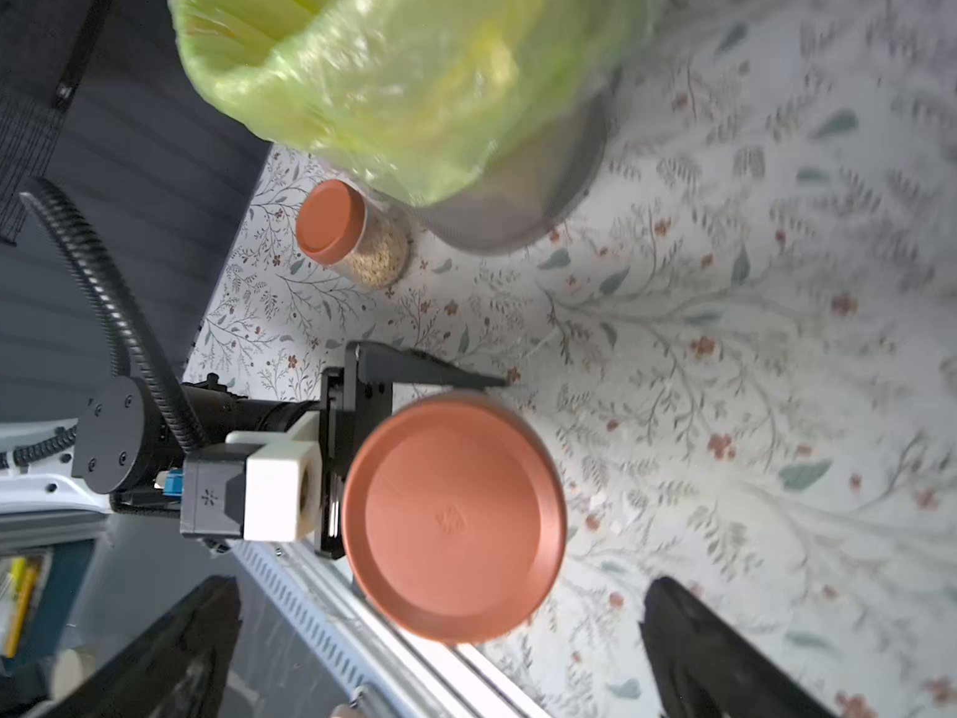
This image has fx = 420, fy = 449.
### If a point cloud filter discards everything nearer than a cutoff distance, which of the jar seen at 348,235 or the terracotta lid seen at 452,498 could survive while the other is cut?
the jar

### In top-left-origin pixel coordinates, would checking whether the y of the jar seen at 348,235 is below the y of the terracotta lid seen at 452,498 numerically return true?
yes

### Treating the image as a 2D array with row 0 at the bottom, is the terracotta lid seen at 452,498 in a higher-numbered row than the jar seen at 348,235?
no

